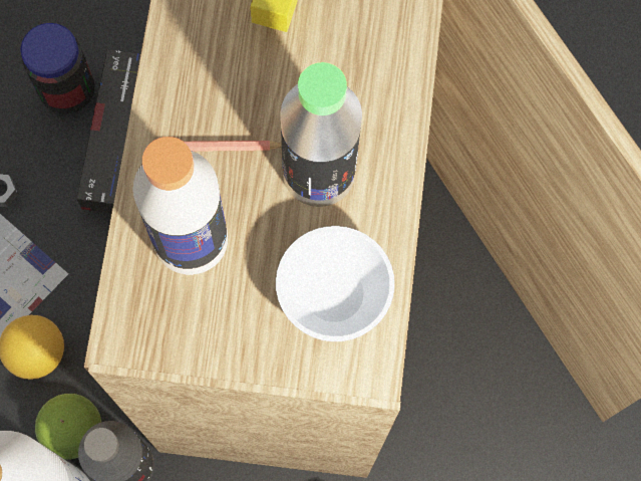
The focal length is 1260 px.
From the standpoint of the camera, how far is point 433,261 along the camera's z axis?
1.390 meters

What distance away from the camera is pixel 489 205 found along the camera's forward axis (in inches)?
51.31

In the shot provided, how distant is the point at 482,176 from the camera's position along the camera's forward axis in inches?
50.15

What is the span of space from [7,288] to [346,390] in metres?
0.609

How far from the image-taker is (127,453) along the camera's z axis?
1186mm

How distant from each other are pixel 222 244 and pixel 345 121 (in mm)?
145

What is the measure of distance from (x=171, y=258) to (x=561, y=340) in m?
0.582

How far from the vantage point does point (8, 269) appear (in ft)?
4.529

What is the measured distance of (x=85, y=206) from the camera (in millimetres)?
1388

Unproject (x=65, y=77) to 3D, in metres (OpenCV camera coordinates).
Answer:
(-0.271, -0.173, 1.346)

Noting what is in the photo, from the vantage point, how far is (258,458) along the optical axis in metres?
1.272

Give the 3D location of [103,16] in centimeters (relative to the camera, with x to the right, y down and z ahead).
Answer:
(-25.2, -26.0, 146.9)

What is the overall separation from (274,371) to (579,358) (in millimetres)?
509

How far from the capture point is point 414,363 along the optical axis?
1.358 meters
